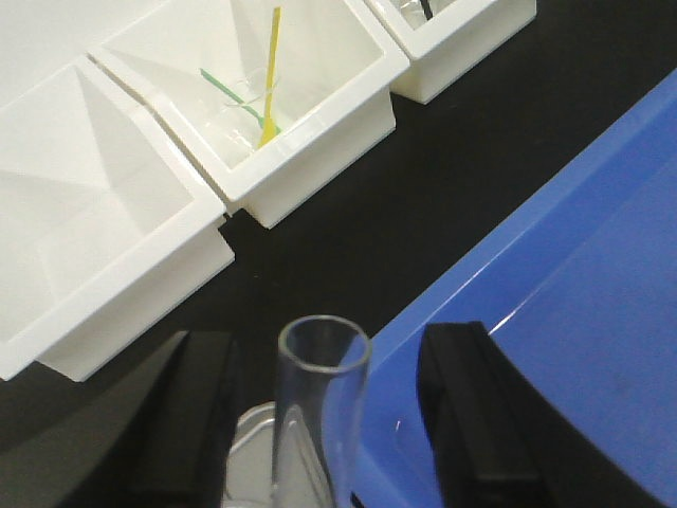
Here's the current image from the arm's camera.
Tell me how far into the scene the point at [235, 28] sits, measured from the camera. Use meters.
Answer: 0.494 m
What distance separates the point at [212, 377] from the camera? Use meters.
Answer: 0.095 m
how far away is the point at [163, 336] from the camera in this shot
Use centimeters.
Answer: 34.2 cm
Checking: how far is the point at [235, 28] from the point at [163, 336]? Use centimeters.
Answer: 30.3 cm
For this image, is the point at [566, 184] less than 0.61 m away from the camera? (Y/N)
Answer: Y
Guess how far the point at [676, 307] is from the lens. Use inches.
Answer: 9.2 in
